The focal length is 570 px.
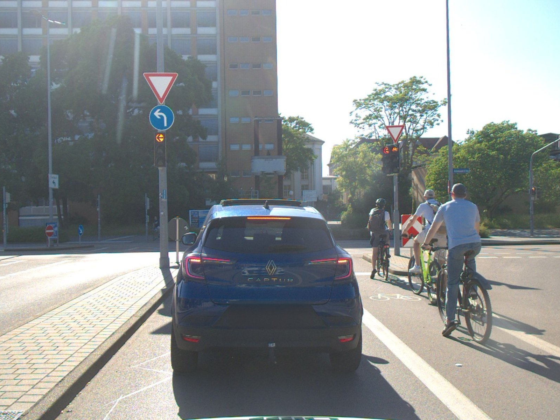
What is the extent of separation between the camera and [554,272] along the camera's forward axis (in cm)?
1348

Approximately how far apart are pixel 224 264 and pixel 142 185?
47.7 metres

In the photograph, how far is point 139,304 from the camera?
27.1 feet

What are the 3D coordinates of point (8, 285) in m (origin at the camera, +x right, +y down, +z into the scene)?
(-5.94, 1.56, 12.20)

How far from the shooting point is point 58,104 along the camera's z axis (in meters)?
48.8

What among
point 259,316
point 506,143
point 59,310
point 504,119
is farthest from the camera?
point 504,119

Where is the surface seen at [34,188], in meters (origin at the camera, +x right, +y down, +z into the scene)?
(-23.11, -1.92, 52.63)

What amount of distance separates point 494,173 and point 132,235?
98.5 ft

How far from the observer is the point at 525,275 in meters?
13.2

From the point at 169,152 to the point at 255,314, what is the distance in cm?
4970

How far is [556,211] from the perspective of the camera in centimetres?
4633

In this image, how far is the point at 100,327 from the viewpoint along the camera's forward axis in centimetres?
674

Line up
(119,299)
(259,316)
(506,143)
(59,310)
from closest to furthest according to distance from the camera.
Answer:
1. (259,316)
2. (59,310)
3. (119,299)
4. (506,143)

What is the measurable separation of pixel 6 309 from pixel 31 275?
5.52m

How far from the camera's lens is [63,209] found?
215 ft

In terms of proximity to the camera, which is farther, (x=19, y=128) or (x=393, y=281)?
(x=19, y=128)

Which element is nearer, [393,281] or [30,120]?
[393,281]

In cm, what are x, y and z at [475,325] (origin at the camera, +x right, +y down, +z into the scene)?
(245, 138, 718)

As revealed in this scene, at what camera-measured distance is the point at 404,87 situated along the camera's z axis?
217 ft

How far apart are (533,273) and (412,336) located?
7.71 m

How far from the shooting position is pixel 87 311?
776cm

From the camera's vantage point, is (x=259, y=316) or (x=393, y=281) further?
(x=393, y=281)

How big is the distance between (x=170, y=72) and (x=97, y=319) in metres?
8.05
